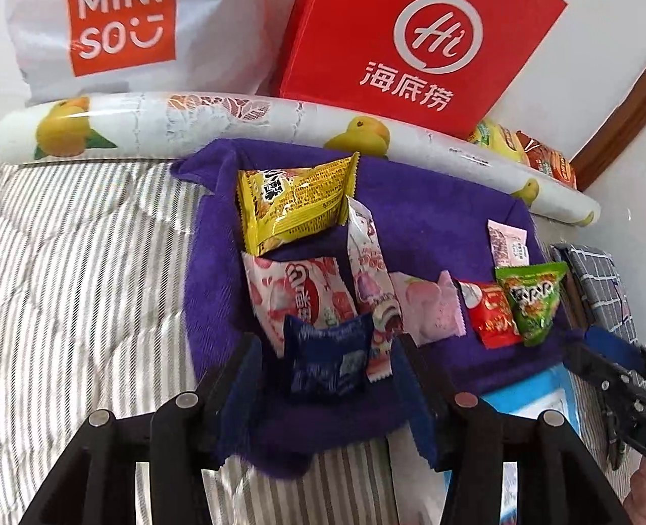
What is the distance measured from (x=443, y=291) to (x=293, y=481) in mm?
167

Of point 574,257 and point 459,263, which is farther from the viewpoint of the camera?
point 574,257

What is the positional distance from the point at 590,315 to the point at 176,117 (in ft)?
1.679

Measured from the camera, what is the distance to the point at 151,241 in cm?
19.6

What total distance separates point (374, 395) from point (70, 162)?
1.020ft

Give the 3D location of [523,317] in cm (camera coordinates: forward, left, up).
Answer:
(24.5, -18.8, -5.2)

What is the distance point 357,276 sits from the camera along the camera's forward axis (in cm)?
20.4

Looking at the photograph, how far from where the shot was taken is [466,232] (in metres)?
0.304

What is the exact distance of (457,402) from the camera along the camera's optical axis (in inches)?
2.87

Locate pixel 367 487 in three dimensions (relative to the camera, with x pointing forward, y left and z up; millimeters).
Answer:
(158, -28, -143)

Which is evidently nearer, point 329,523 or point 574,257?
point 329,523

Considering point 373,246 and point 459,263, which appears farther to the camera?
point 459,263

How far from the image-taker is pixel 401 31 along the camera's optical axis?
0.200 meters

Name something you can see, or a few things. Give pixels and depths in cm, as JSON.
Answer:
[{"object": "grey-and-white striped bedcover", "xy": [78, 290], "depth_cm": 16.0}]

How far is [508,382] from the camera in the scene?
0.167 metres

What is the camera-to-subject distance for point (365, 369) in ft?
0.619

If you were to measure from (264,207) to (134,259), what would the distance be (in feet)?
0.321

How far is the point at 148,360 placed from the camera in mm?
159
